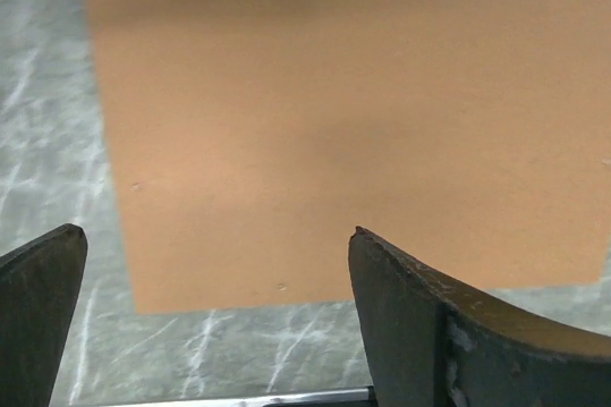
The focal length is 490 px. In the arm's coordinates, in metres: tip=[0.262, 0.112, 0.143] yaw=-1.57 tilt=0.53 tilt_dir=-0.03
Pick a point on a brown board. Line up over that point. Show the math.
Brown board: at (378, 60)
Going straight down, the gripper lands at: (221, 125)
Gap right in the picture ≈ 0.084 m
Gap up in the picture ≈ 0.037 m
Picture right, in the arm's axes = (cos(yaw), sin(yaw)) = (cos(-1.57), sin(-1.57)) = (0.001, -1.000)
Picture up, in the arm's axes = (-sin(yaw), cos(yaw)) = (1.000, 0.001)
Move = gap right × picture right + gap up × picture up = 0.084 × (0.001, -1.000) + 0.037 × (1.000, 0.001) = (0.037, -0.084) m
Target = tip + move = (0.262, 0.112) + (0.037, -0.084) = (0.299, 0.028) m
Distance to move = √(0.037² + (-0.084)²) = 0.092 m
Lined up before the move (within 0.02 m)? 0.092 ≥ 0.02, so no
